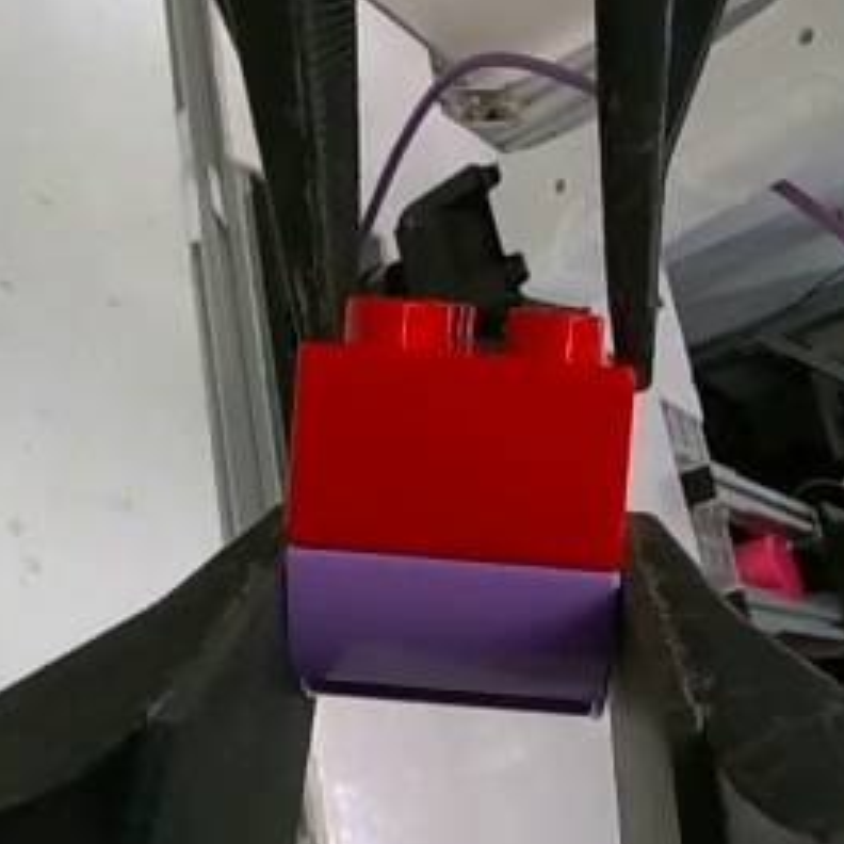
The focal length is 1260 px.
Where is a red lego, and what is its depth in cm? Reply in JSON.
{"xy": [442, 449], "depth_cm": 12.2}
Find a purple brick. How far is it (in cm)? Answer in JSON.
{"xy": [385, 625], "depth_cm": 12.4}
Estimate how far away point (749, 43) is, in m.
0.467
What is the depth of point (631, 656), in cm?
11.6
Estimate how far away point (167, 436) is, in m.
0.540
